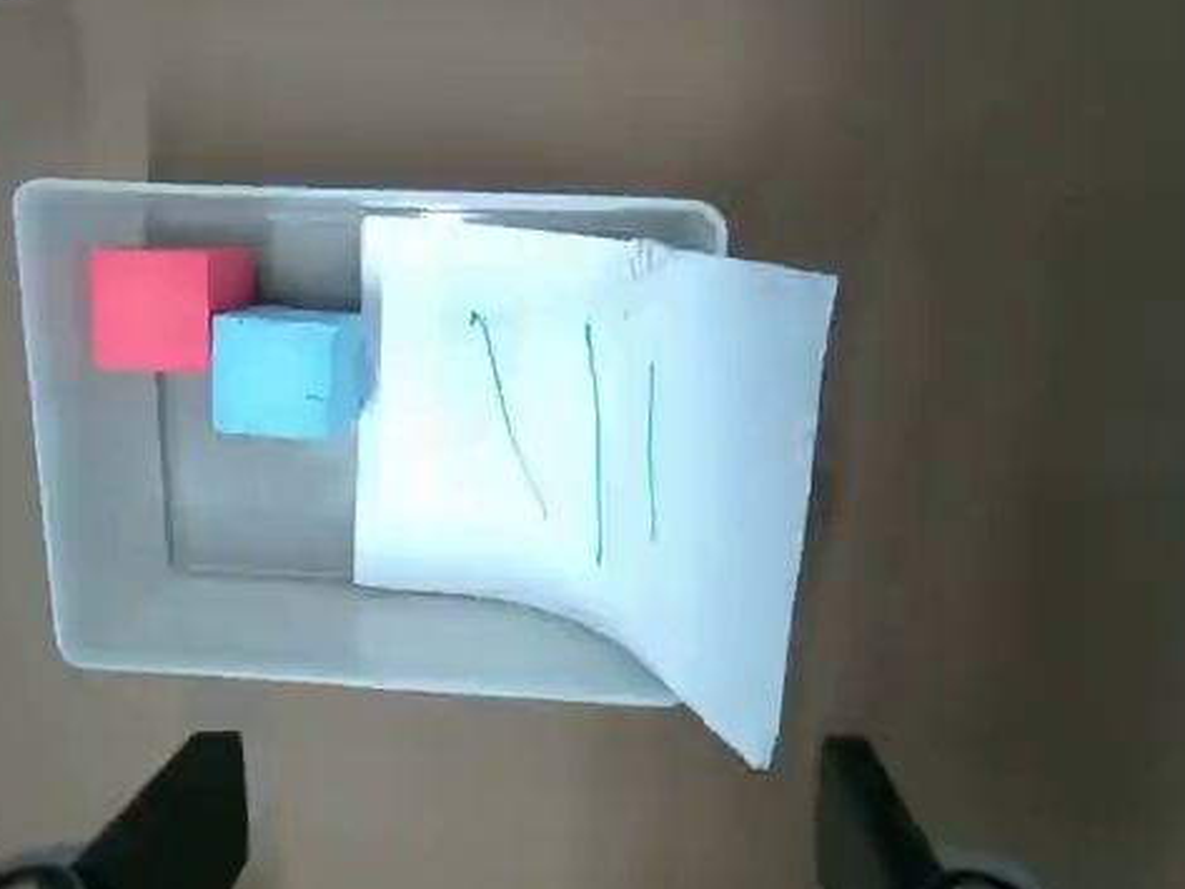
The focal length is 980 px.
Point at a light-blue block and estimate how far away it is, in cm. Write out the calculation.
Position in the image: (289, 374)
Edge pixels: (211, 374), (362, 374)
Apparent span = 362 - 211 = 151 px
Actual span ≈ 7.6 cm
Distance from the camera = focal length * actual span / apparent span = 980 * 7.6 / 151 = 49.3 cm
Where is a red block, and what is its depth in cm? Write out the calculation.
Position in the image: (171, 309)
Edge pixels: (88, 310), (221, 310)
Apparent span = 221 - 88 = 133 px
Actual span ≈ 6.6 cm
Distance from the camera = focal length * actual span / apparent span = 980 * 6.6 / 133 = 48.6 cm
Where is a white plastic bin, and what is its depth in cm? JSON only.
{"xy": [346, 659], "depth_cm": 49.7}
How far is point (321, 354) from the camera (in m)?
0.486
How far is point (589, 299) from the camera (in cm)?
53.0
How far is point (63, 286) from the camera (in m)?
0.467
